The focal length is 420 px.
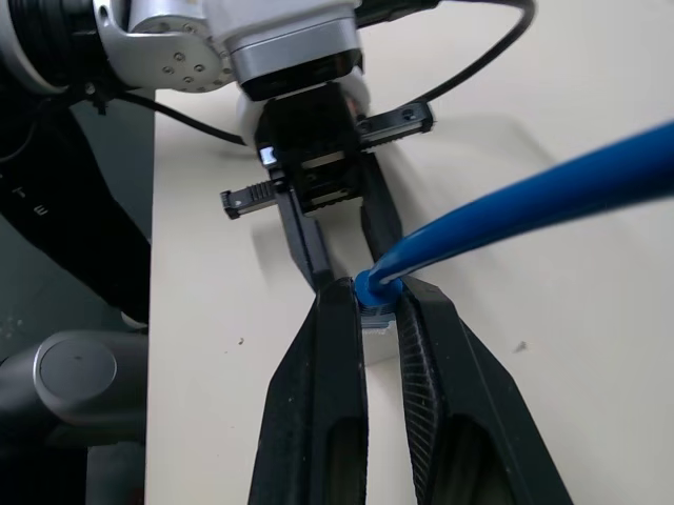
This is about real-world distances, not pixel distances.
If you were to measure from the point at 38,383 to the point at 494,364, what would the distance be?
0.355 metres

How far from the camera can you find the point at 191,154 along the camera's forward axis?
27.2 centimetres

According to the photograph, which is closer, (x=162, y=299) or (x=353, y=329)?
(x=353, y=329)

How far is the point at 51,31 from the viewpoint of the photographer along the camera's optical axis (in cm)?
20.2

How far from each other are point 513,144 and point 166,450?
0.773 feet

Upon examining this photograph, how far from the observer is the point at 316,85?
0.491 ft

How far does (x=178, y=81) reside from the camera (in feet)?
0.723

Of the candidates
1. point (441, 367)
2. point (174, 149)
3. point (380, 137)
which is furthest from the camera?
point (174, 149)

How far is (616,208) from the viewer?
1.54 inches

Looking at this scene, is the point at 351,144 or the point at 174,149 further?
the point at 174,149

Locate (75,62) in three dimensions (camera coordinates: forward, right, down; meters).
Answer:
(0.213, -0.133, -0.098)

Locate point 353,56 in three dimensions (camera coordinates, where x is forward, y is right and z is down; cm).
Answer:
(13.4, 0.7, -6.4)

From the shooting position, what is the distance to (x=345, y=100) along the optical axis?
0.162 meters

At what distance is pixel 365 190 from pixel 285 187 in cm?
3.3

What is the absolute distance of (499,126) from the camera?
24.4cm

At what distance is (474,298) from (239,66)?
135 mm

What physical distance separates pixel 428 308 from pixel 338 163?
10.8 centimetres

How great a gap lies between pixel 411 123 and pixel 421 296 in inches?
4.49

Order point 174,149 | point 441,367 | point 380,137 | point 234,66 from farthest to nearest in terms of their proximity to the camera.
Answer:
point 174,149
point 380,137
point 234,66
point 441,367

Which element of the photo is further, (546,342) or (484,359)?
(546,342)

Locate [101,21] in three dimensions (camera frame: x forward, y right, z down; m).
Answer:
(0.195, -0.109, -0.110)

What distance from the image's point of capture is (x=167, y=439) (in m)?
0.179

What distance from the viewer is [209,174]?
260 millimetres
